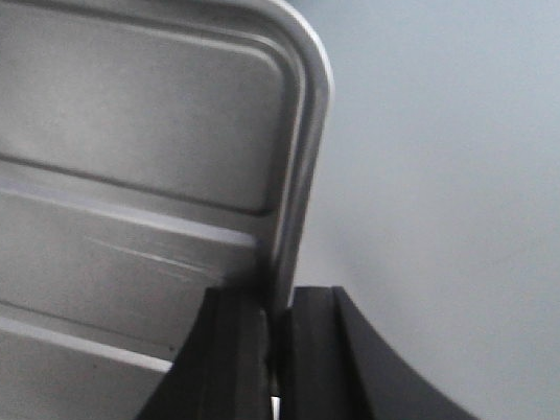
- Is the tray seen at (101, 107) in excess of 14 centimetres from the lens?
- Nope
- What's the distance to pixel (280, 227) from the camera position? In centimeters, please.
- 11.0 centimetres
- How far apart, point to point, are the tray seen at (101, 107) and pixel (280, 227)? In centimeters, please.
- 4.7 centimetres
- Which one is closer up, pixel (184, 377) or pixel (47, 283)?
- Pixel (184, 377)
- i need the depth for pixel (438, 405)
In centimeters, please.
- 7.0 centimetres
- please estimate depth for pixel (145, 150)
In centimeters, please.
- 11.4 centimetres
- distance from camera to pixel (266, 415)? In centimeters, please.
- 7.3 centimetres
